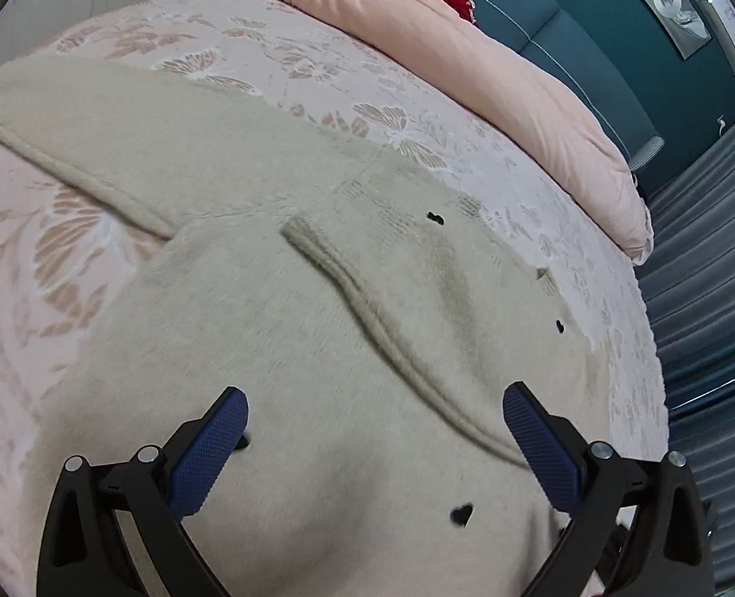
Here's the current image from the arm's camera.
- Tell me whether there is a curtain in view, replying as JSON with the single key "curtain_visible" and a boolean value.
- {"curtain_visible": true}
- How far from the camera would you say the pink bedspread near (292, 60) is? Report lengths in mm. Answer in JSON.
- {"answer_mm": 342}
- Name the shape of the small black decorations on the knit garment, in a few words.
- Small hearts
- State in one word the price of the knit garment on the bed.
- Unknown
